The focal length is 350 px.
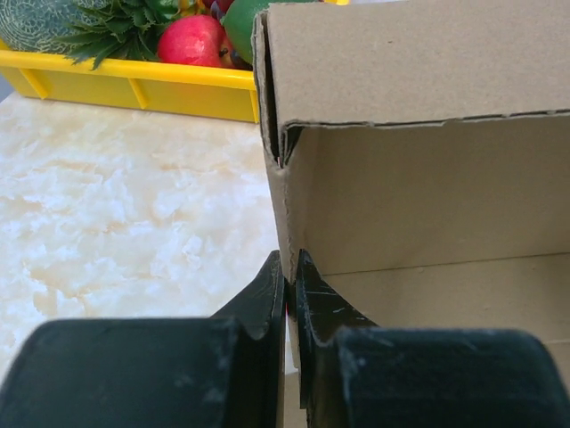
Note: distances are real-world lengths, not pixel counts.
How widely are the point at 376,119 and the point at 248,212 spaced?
0.710 feet

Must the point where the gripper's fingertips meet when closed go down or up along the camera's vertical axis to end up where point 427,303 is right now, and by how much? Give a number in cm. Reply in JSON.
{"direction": "down", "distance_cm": 3.9}

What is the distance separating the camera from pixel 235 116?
345mm

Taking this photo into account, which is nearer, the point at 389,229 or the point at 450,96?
the point at 450,96

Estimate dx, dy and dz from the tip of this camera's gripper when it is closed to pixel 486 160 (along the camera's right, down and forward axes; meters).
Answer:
(0.090, -0.044, 0.010)

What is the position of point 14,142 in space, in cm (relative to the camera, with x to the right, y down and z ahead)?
(-28.6, -7.5, 35.8)

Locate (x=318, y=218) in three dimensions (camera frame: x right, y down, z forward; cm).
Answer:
(1.5, 0.2, 18.3)

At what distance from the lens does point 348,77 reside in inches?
3.42

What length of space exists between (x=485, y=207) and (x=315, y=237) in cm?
9.4

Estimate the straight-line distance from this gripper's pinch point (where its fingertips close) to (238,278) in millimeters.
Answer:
116

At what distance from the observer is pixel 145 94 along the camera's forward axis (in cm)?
34.6

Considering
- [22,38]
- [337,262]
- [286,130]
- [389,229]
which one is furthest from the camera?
[22,38]

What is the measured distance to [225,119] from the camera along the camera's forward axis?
14.05 inches

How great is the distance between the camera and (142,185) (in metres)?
0.313

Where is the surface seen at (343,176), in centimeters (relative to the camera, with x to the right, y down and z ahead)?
(2.5, -1.8, 15.9)

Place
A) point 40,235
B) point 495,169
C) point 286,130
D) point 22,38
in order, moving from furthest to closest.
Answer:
1. point 22,38
2. point 40,235
3. point 495,169
4. point 286,130

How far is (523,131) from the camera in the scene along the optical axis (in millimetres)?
147

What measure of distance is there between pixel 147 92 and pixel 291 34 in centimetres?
29.3

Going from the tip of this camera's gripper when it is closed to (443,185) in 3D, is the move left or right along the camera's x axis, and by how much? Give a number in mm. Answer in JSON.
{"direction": "right", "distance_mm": 75}

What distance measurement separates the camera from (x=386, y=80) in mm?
86

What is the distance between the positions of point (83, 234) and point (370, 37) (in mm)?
279

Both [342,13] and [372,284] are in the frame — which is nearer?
[342,13]

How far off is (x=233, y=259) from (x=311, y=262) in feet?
0.482

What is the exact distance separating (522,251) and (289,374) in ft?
0.578

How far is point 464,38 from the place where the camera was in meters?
0.094

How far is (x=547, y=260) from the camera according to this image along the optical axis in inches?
9.41

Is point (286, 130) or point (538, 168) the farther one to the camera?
point (538, 168)
